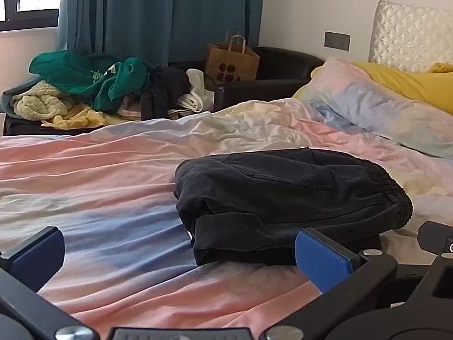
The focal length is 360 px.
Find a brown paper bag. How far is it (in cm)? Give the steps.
Position in the image: (231, 60)
Edges: (207, 55), (259, 62)
Span in pixels = sqrt((259 - 207)^2 + (62 - 55)^2) = 52 px
Physical span ≈ 30.8 cm
Depth = focal length * physical span / span in pixels = 360 * 30.8 / 52 = 213.2 cm
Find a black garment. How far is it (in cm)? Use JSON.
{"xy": [242, 205], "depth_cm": 52.8}
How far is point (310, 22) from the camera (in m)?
2.027
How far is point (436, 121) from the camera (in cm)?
93.2
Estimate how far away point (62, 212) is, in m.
0.612
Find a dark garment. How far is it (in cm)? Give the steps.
Position in the image: (167, 84)
Edges: (142, 93), (185, 93)
Span in pixels = 185 - 142 = 43 px
Physical span ≈ 21.3 cm
Depth = focal length * physical span / span in pixels = 360 * 21.3 / 43 = 178.3 cm
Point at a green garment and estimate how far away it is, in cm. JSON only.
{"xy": [94, 77], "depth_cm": 180.0}
